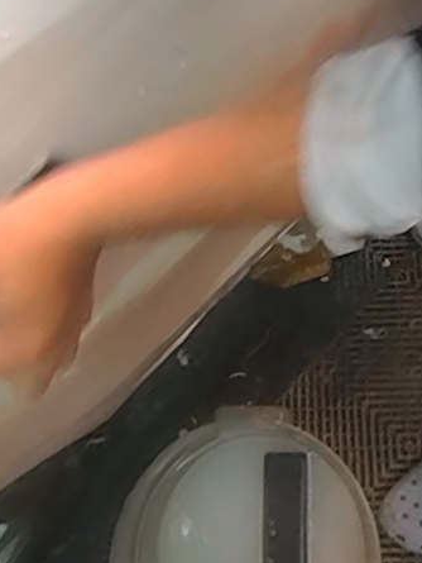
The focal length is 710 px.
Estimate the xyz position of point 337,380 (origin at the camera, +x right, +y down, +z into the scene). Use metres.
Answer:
(0.215, 0.162, 1.202)

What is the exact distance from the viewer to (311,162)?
301mm

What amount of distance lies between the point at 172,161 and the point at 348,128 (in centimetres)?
9.3

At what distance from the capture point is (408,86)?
0.913ft

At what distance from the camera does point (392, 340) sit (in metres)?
1.201

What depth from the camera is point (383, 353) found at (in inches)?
47.18

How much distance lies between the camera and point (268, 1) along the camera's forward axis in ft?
1.527

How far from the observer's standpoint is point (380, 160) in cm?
28.1

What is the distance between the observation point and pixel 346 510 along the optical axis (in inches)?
39.05

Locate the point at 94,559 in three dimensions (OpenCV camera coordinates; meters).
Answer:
(-0.172, 0.418, 1.197)

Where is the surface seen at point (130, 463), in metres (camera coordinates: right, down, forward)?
(-0.121, 0.282, 1.208)

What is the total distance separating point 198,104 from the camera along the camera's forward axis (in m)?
0.489

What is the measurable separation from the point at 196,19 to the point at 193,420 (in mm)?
892

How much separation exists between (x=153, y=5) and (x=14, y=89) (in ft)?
0.304

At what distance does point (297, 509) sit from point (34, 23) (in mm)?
825

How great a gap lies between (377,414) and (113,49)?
0.912m

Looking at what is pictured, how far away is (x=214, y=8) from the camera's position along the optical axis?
431 millimetres
